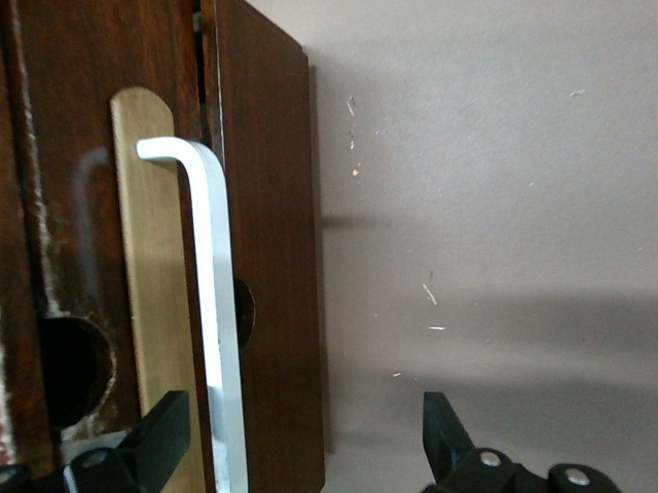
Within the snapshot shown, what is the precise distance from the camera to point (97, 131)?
137 millimetres

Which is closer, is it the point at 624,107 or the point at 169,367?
the point at 169,367

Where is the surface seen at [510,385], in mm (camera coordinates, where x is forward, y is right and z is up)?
(259, 117, -88)

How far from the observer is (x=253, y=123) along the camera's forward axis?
0.212 m

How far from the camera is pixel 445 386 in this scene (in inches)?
10.86

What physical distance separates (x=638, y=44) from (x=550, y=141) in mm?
62

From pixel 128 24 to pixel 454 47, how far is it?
0.188 m

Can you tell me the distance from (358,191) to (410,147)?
0.154 feet

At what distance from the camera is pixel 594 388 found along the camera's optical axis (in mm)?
240

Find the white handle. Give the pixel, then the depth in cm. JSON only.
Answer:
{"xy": [215, 309], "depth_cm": 14.7}

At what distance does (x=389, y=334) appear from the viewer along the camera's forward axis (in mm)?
287

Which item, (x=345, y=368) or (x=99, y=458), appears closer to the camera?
(x=99, y=458)

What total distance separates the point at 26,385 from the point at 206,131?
0.124 meters

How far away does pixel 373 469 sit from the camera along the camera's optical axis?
1.002ft

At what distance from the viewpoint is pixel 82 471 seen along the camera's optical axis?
3.96 inches

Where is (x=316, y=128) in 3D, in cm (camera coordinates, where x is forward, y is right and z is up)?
(29.0, -1.2, 8.9)

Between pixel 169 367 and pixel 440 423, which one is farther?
pixel 169 367

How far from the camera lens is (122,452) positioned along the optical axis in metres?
0.113
